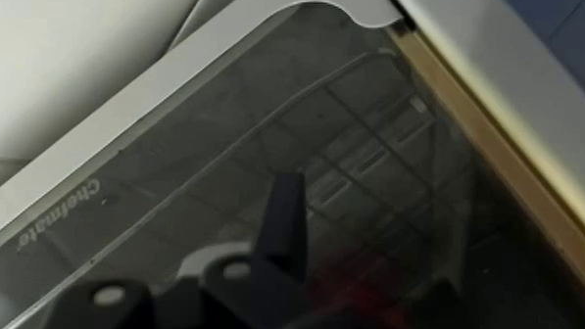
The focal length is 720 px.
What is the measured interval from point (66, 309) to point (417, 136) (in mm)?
243

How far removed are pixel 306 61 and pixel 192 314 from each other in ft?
0.583

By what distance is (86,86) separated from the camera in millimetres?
294

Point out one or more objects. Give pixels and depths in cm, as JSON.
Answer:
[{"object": "oven door", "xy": [183, 183], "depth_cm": 30.2}]

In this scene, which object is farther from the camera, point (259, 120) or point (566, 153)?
point (259, 120)

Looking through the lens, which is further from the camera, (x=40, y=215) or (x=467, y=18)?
(x=40, y=215)

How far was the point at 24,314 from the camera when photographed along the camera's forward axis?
0.307m

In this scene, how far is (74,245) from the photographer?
0.301 m

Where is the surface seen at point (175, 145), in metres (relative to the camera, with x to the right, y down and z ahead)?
(-0.045, -0.008, 0.290)

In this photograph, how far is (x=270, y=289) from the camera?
0.114m

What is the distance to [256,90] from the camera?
284 mm

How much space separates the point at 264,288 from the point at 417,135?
230 mm

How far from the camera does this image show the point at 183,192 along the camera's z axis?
30.5cm

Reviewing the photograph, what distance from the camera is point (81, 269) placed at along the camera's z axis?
1.009ft

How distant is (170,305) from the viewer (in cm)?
11.9

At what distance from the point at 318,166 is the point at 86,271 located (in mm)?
105

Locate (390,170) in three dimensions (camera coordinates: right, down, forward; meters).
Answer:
(0.047, 0.003, 0.344)

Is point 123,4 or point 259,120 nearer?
point 123,4
